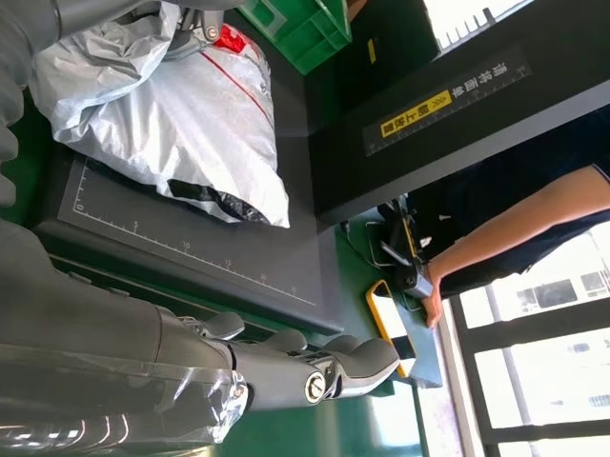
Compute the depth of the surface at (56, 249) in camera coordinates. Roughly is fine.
approx. 33 cm
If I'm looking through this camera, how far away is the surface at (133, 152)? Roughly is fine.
approx. 37 cm
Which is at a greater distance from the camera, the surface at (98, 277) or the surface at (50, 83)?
the surface at (98, 277)
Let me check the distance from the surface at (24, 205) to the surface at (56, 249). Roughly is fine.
approx. 4 cm
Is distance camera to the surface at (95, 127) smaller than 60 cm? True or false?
true
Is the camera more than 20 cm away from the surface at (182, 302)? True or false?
true
